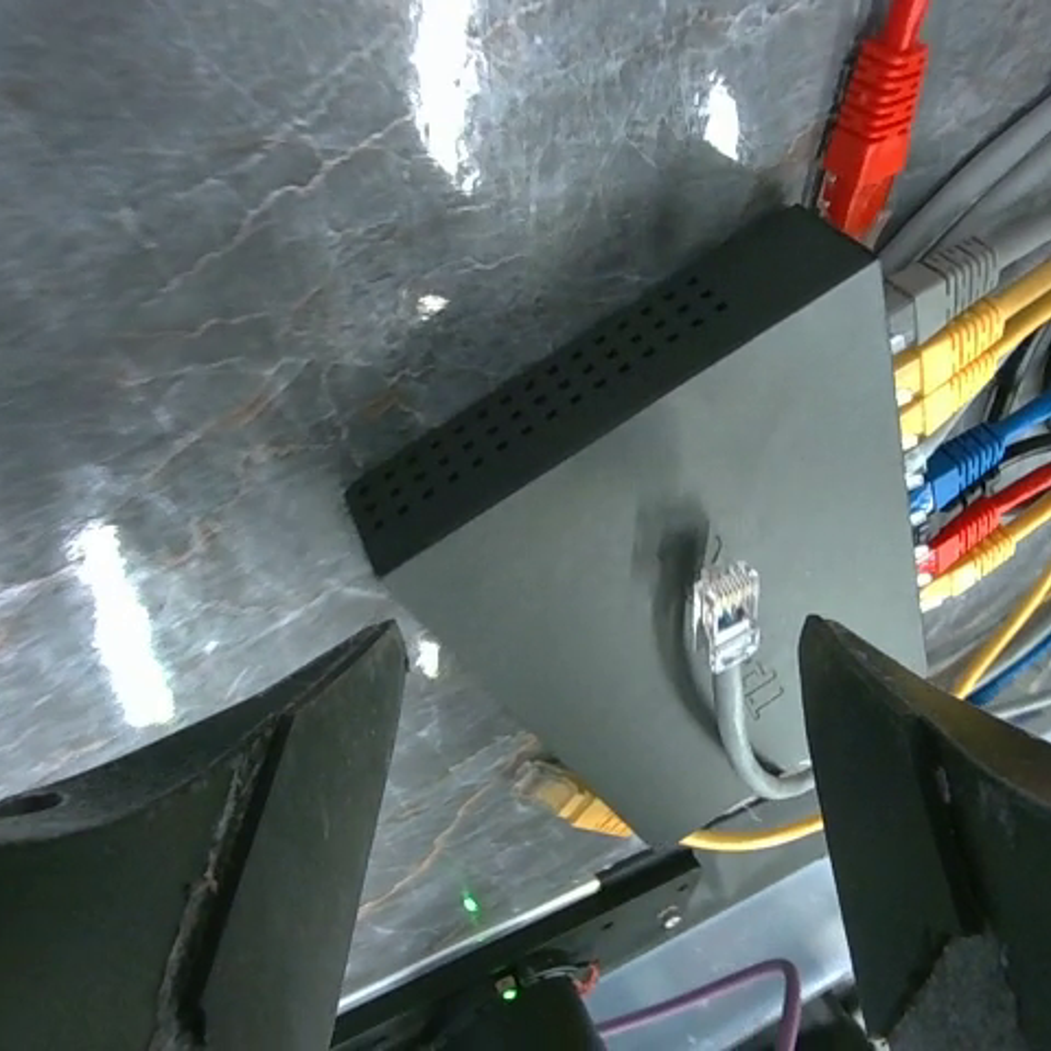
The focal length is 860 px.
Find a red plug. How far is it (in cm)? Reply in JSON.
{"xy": [870, 141], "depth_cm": 15.0}
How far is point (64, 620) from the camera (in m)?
0.145
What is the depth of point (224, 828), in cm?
7.9
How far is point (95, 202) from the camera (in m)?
0.107
